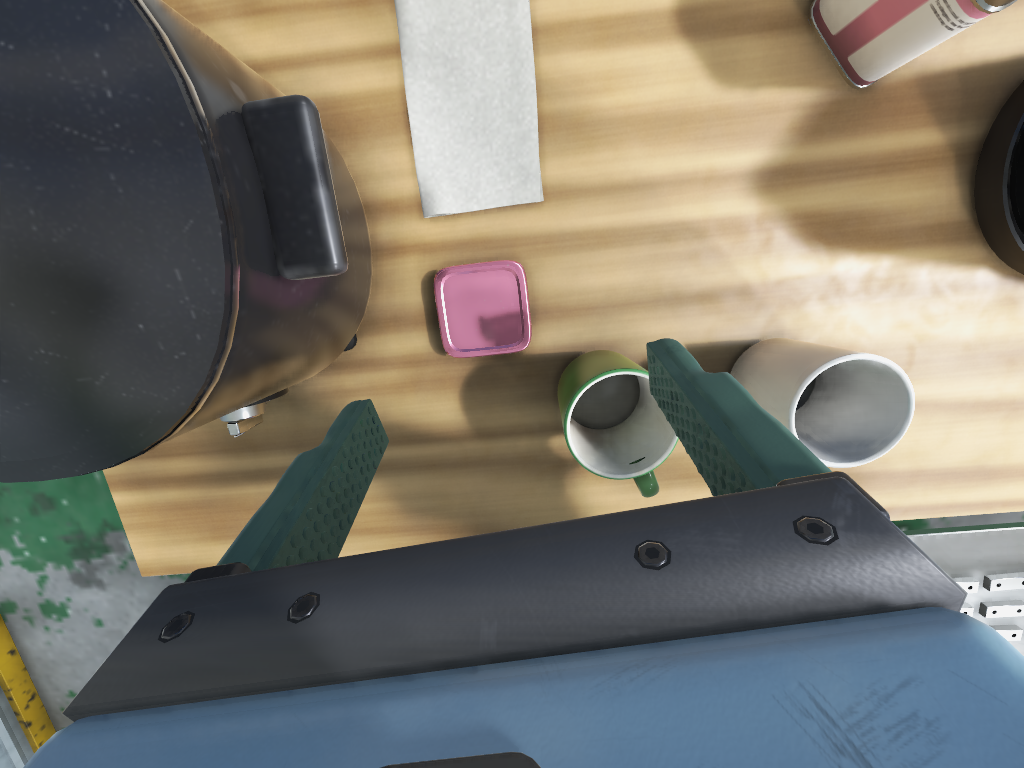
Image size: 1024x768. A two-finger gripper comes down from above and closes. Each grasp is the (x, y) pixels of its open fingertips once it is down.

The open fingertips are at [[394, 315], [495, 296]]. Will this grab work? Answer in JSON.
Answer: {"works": false, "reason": "finger_hits_object"}

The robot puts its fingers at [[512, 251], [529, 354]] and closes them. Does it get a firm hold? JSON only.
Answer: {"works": false, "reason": "blocked"}

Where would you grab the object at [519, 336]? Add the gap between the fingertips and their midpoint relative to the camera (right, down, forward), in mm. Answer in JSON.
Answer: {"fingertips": [[432, 315], [536, 303]], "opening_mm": 90, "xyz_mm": [-24, -64, 359]}

